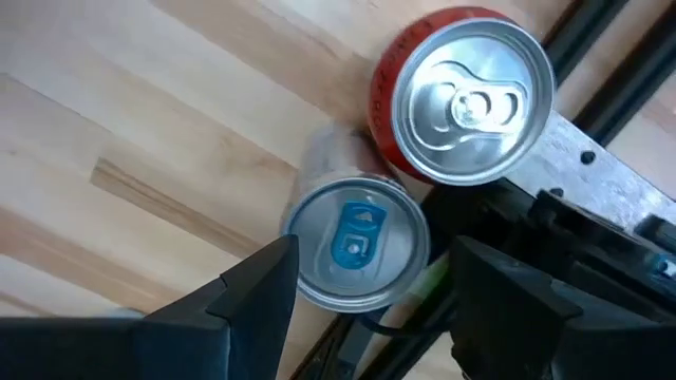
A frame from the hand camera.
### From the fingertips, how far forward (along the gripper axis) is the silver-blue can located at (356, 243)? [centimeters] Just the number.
1.0

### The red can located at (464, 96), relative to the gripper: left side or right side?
right

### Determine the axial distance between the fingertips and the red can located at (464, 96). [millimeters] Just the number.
20

